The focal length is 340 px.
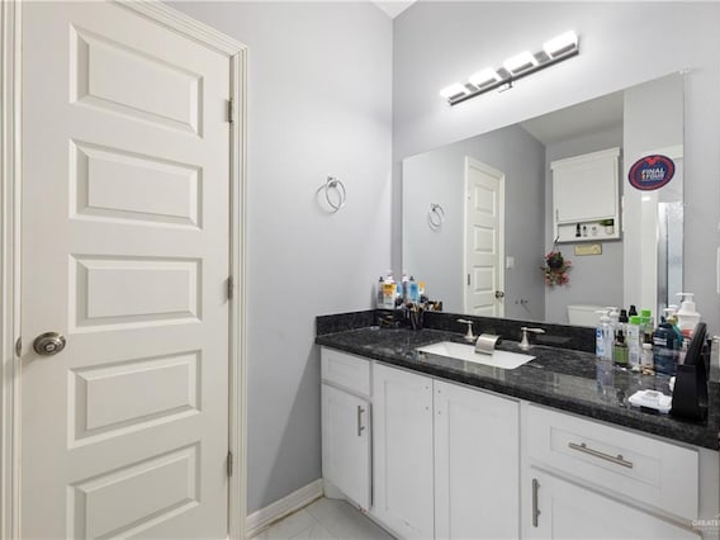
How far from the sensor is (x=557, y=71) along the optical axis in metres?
1.57

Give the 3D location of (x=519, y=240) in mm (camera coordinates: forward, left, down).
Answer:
(1707, -790, -148)

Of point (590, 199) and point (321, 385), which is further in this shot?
point (321, 385)

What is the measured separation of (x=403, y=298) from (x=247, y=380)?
3.32ft

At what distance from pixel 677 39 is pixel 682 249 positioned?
2.53ft

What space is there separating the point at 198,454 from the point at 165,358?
17.5 inches

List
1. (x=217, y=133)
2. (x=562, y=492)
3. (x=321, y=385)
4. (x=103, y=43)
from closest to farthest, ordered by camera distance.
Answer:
(x=562, y=492) → (x=103, y=43) → (x=217, y=133) → (x=321, y=385)

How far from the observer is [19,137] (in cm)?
103

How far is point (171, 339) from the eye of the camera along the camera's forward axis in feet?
4.36

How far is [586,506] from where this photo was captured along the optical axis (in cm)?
94

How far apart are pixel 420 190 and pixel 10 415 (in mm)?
2040

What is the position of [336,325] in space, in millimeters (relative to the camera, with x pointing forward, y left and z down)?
(1936, 134, 312)

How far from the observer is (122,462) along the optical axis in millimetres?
1227

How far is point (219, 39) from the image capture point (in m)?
1.46

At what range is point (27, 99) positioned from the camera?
105 cm

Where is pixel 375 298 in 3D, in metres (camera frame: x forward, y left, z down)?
(2.18, -0.10, 0.18)

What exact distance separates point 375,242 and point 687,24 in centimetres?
160

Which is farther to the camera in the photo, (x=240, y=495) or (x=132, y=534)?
(x=240, y=495)

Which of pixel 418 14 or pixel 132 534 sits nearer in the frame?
pixel 132 534

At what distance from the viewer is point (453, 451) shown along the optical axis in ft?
4.09

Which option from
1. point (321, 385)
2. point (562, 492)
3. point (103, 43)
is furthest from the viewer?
point (321, 385)

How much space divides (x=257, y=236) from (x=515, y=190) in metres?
1.29

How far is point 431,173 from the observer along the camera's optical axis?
82.1 inches
